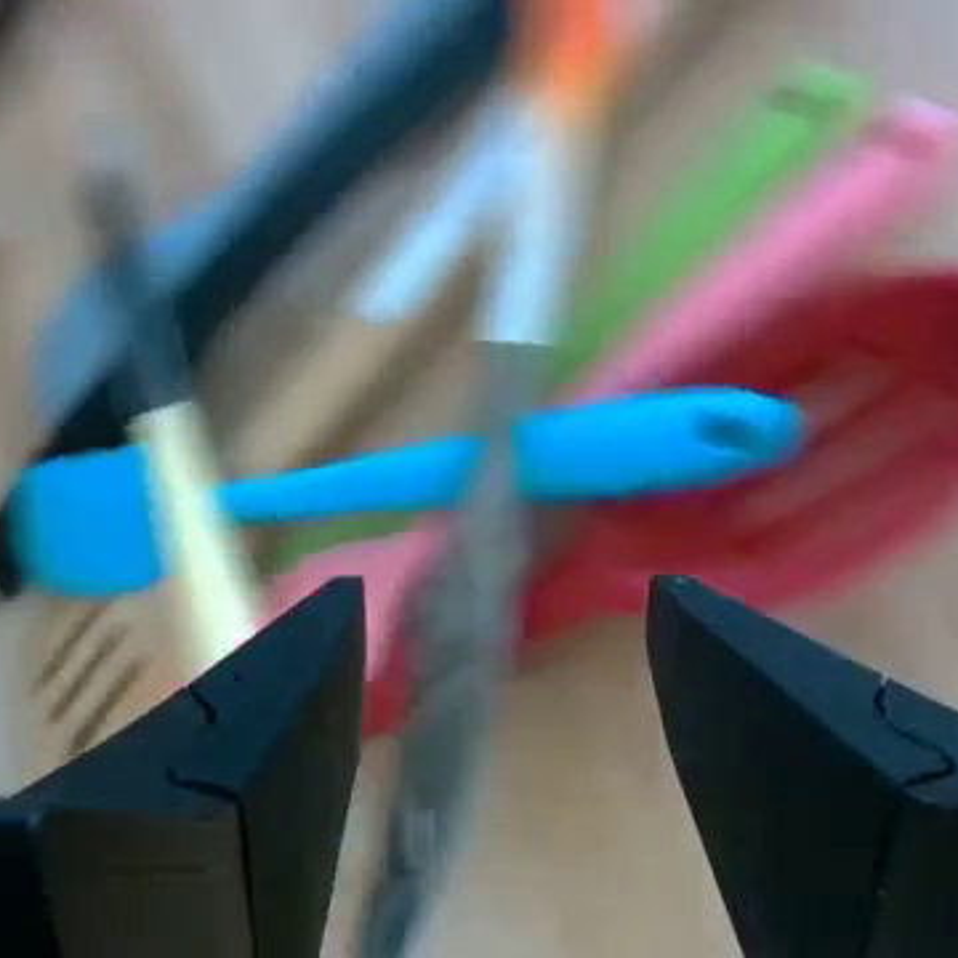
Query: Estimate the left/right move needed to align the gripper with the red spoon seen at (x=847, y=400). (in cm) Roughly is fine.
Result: 6 right
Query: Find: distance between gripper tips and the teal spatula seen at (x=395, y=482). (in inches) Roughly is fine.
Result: 3
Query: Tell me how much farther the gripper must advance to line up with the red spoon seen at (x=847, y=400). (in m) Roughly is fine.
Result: 0.05
